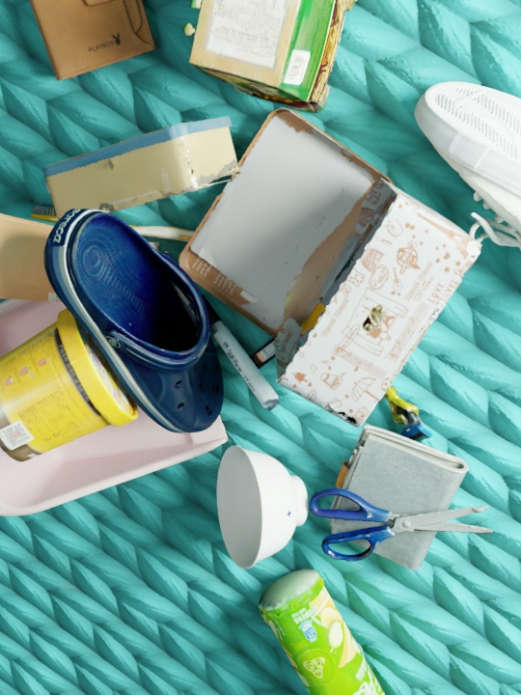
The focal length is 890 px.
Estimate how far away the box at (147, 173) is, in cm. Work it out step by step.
Opposite edges: (33, 209), (237, 157)
Real size across the view: about 18.5 cm
Size in pixels = sqrt((237 - 33)^2 + (209 - 157)^2) = 211 px
Distance = focal length * real size / size in pixels = 890 * 18.5 / 211 = 78.0 cm
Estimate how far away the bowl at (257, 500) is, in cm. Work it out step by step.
Opposite edges: (247, 449), (247, 569)
Real size across the view: about 11.7 cm
Size in pixels = 569 - 449 = 120 px
Distance = focal length * real size / size in pixels = 890 * 11.7 / 120 = 86.8 cm
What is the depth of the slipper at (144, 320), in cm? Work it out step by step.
Opposite edges: (67, 211), (216, 420)
Real size across the view: about 22.6 cm
Size in pixels = sqrt((216 - 67)^2 + (420 - 211)^2) = 257 px
Distance = focal length * real size / size in pixels = 890 * 22.6 / 257 = 78.3 cm
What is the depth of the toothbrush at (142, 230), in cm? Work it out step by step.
Opposite edges: (32, 211), (192, 237)
Real size across the view: about 15.7 cm
Size in pixels = sqrt((192 - 32)^2 + (237 - 211)^2) = 162 px
Distance = focal length * real size / size in pixels = 890 * 15.7 / 162 = 86.3 cm
